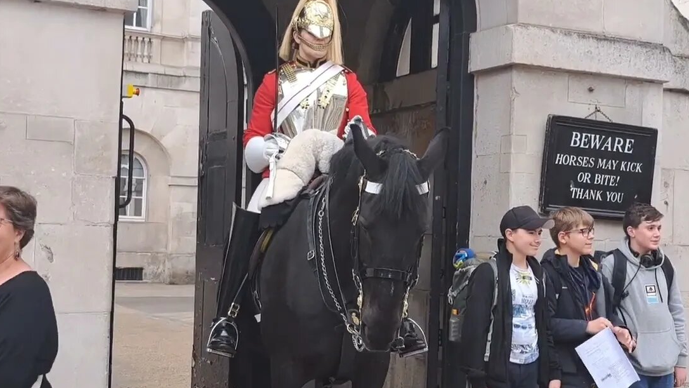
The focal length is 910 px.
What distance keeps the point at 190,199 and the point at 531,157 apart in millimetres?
16051

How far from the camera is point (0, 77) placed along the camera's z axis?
437 cm

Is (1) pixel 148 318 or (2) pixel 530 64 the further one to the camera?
(1) pixel 148 318

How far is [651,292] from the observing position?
17.7 ft

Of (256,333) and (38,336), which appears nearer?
(38,336)

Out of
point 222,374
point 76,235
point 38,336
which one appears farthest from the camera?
point 222,374

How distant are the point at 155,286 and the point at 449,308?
1467 cm

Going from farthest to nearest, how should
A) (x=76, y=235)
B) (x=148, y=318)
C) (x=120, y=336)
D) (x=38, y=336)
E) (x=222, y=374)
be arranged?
(x=148, y=318)
(x=120, y=336)
(x=222, y=374)
(x=76, y=235)
(x=38, y=336)

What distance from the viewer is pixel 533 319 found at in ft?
15.9

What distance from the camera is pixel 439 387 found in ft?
19.5

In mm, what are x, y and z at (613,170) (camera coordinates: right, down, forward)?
(1781, -156, 6048)

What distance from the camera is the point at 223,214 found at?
280 inches

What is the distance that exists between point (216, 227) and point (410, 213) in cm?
368

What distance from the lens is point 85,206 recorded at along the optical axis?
4540 mm

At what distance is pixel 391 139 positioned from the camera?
4.09 meters

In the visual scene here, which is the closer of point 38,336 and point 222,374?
point 38,336

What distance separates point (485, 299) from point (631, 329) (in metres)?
1.18

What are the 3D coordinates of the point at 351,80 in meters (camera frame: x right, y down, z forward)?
(0.04, -0.67, 5.39)

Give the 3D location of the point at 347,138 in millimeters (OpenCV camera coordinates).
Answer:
(16, -261, 4236)

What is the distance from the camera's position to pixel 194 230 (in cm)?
2054

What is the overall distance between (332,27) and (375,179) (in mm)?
1700

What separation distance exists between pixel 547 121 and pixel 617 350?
5.22 ft

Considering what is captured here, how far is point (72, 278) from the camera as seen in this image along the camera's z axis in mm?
4504
